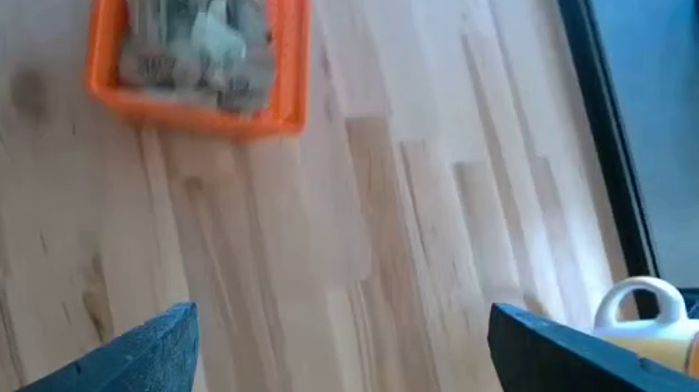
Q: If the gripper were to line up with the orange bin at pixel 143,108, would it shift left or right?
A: I'm going with left.
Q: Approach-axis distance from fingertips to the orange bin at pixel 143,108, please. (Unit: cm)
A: The orange bin at pixel 143,108: 14.9 cm.
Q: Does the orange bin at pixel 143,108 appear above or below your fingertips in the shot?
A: In the shot, the orange bin at pixel 143,108 is above the fingertips.
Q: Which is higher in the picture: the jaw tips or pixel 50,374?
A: In the picture, the jaw tips appear higher than pixel 50,374.
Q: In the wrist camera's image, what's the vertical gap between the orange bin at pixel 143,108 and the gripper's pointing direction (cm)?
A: The orange bin at pixel 143,108 is 3.9 cm up.
